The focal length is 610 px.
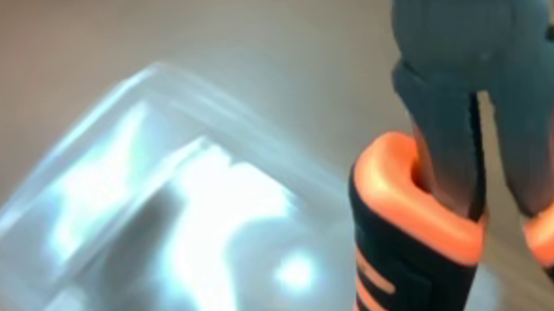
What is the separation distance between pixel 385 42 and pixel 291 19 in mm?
101

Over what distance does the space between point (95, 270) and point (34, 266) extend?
54 mm

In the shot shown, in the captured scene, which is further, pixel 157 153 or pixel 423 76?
pixel 157 153

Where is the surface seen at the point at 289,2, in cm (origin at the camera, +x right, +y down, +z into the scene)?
(1.4, -15.6, 62.8)

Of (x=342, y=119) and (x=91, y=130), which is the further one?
(x=91, y=130)

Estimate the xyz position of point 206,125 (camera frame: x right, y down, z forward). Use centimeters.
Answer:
(-6.2, -2.8, 58.5)

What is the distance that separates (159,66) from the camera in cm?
63.0

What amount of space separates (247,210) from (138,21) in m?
0.253

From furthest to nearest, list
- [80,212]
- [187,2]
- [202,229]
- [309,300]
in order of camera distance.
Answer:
1. [187,2]
2. [80,212]
3. [202,229]
4. [309,300]

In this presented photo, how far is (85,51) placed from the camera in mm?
661

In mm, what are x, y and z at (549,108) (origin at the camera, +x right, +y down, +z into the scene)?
(31, -5, 65)

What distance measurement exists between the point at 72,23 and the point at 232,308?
361 millimetres

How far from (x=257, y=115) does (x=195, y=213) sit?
10.4cm

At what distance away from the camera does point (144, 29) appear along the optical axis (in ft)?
2.153

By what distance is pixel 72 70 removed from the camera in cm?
65.3

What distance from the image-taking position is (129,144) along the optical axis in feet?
1.959

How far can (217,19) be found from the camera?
640mm

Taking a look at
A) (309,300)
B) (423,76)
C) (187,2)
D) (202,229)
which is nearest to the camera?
(423,76)

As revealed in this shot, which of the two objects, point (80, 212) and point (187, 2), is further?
point (187, 2)

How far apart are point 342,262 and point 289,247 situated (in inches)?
1.81

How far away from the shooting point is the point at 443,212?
7.0 centimetres

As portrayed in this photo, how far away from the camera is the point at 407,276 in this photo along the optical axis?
2.82 inches

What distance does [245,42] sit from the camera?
0.618 meters
